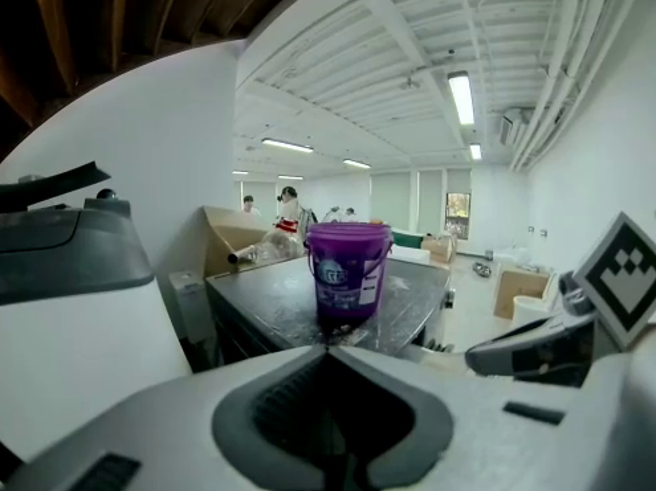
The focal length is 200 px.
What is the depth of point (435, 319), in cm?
39.2
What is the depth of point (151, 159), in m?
0.941
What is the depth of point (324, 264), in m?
0.340
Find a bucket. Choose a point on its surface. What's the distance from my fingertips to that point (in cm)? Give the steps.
Where the fingertips would meet: pixel (340, 339), depth ≈ 11.0 cm
Bucket: pixel (346, 273), depth ≈ 32.6 cm
Forward = object depth - fingertip depth = 32.6 - 11.0 = 21.6 cm
Right of the fingertips ≈ 2.5 cm
Down from the fingertips ≈ -1.1 cm
Straight-line distance = √(forward² + right² + down²) = √(21.6² + 2.5² + (-1.1)²) = 21.8 cm
